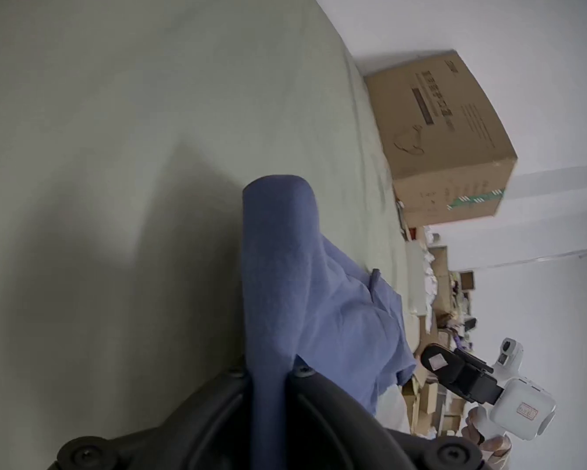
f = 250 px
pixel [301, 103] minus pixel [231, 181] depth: 11.4 centimetres
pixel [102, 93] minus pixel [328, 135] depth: -23.3 centimetres
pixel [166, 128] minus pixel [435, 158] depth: -67.2 centimetres
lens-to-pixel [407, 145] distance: 84.4 centimetres
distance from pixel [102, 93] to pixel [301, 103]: 21.5 centimetres
